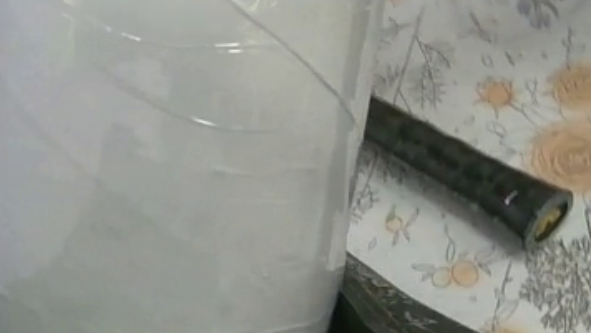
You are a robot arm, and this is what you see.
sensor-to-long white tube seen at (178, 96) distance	7 cm.
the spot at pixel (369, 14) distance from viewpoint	8 cm.
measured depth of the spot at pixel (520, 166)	36 cm.
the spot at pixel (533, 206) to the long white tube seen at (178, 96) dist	27 cm.
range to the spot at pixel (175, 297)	8 cm.
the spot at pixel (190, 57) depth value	7 cm.
